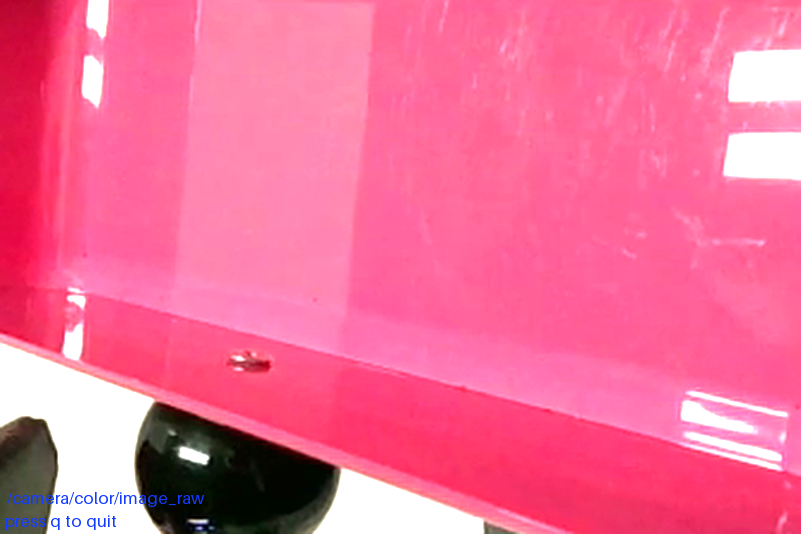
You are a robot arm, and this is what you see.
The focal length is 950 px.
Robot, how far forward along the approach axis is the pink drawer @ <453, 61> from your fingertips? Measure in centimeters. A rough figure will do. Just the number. 3
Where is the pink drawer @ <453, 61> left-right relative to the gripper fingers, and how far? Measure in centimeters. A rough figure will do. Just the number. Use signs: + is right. +3
